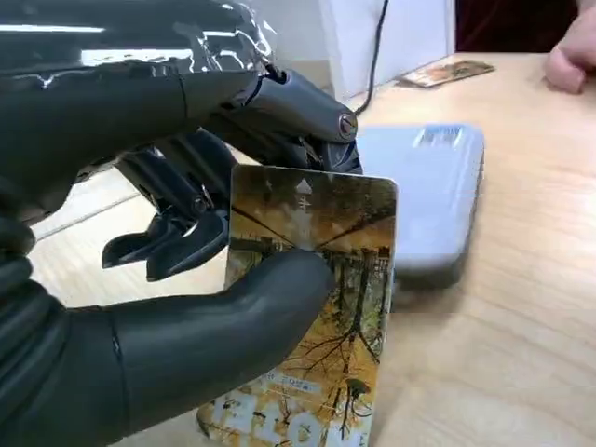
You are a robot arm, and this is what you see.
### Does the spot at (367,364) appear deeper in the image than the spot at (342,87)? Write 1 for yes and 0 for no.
0

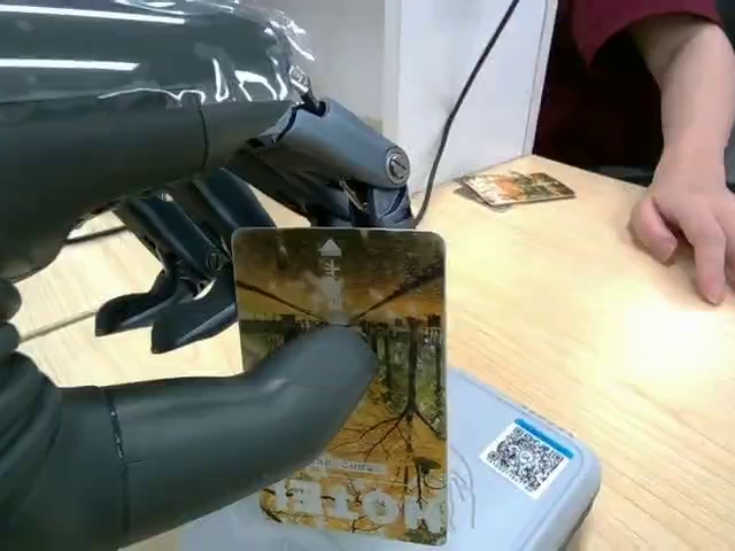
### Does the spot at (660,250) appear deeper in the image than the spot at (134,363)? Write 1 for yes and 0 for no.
1

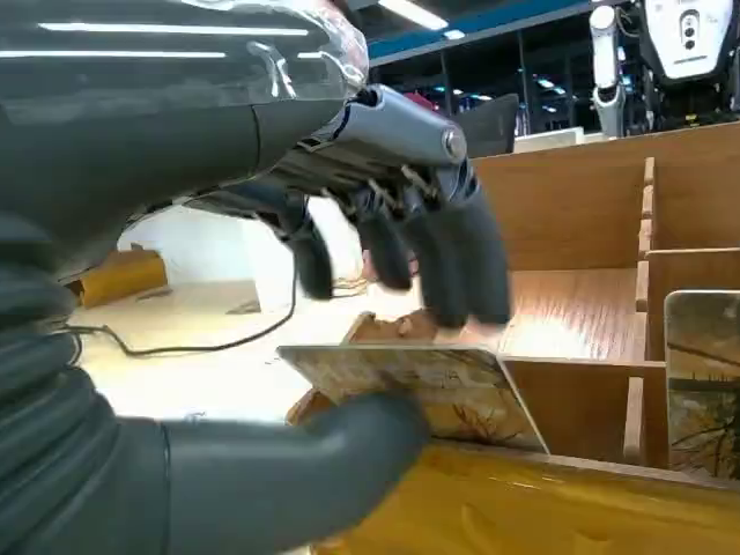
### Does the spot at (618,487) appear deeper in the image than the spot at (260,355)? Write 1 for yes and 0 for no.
0

